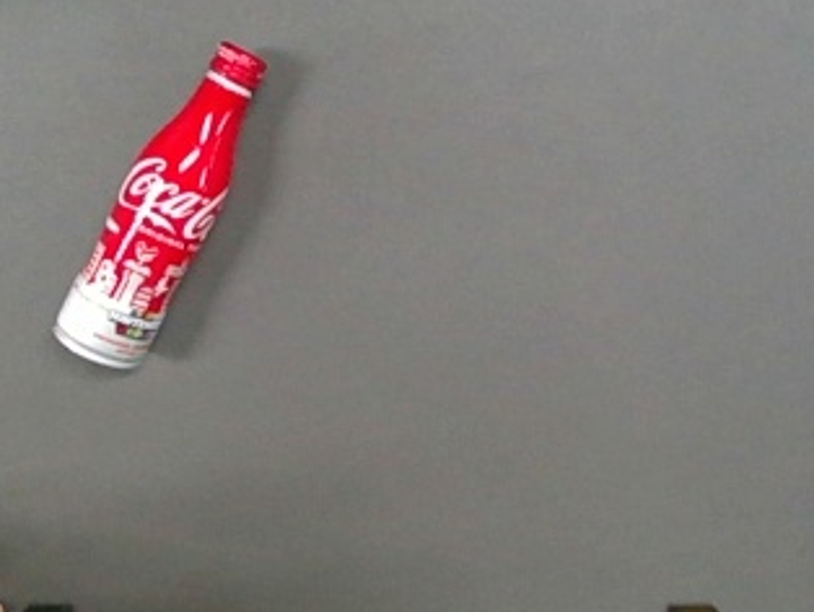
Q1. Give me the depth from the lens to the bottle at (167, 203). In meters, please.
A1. 0.540 meters.

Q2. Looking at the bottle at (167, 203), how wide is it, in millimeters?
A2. 54 millimeters.

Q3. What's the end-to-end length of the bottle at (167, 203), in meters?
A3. 0.194 meters.

